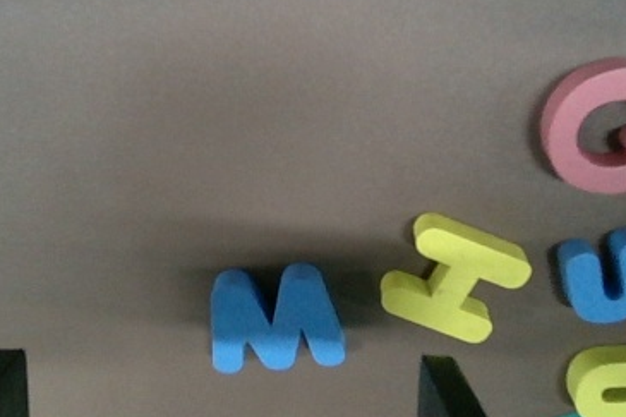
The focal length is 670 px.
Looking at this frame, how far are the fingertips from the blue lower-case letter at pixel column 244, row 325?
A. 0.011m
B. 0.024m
B. 0.024m
